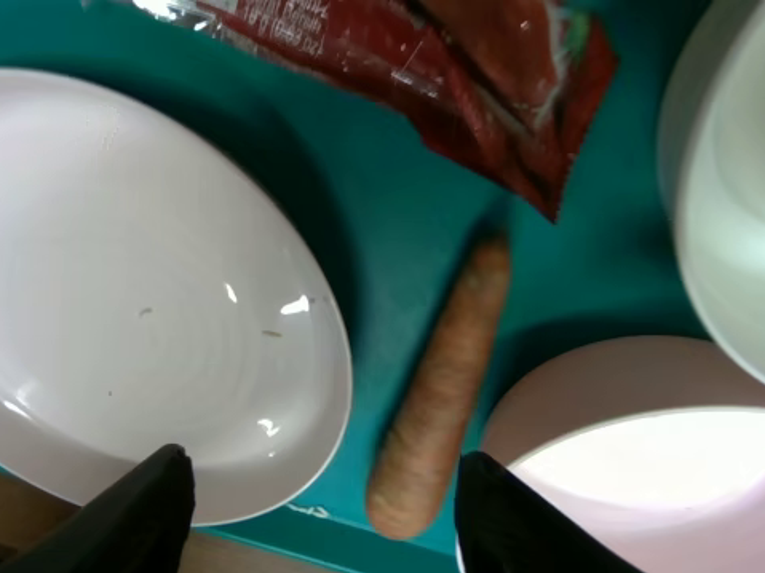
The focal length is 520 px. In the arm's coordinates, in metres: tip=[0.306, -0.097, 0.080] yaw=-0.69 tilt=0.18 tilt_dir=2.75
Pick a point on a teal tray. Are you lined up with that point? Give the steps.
Teal tray: pixel (382, 205)
Where the gripper would land: (368, 269)
Error right in the picture ≈ 0.003 m
Error up in the picture ≈ 0.022 m
Picture right, in the arm's axes = (cos(yaw), sin(yaw)) = (cos(-0.69), sin(-0.69)) = (0.771, -0.637)
Picture up, in the arm's axes = (-sin(yaw), cos(yaw)) = (0.637, 0.771)
Move = error right * picture right + error up * picture up = 0.003 * (0.771, -0.637) + 0.022 * (0.637, 0.771) = (0.016, 0.015) m
Target = tip + move = (0.306, -0.097) + (0.016, 0.015) = (0.322, -0.082) m
Distance to move = sqrt(0.016^2 + 0.015^2) = 0.022 m
Lined up (within 0.02 m)? 0.022 >= 0.02, so no
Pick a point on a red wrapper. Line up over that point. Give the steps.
Red wrapper: pixel (492, 69)
Where the gripper would land: (368, 269)
Error right in the picture ≈ 0.027 m
Error up in the picture ≈ 0.063 m
Picture right, in the arm's axes = (cos(yaw), sin(yaw)) = (cos(-0.69), sin(-0.69)) = (0.771, -0.637)
Picture up, in the arm's axes = (-sin(yaw), cos(yaw)) = (0.637, 0.771)
Move = error right * picture right + error up * picture up = 0.027 * (0.771, -0.637) + 0.063 * (0.637, 0.771) = (0.061, 0.031) m
Target = tip + move = (0.306, -0.097) + (0.061, 0.031) = (0.367, -0.066) m
Distance to move = sqrt(0.061^2 + 0.031^2) = 0.068 m
Lined up before moving (within 0.02 m)? 0.068 >= 0.02, so no
